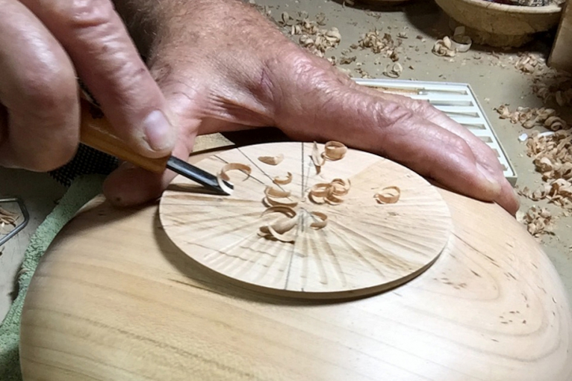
Input: The carved circular disc seen at (314, 252) length? Round it.
Output: Probably 12 cm.
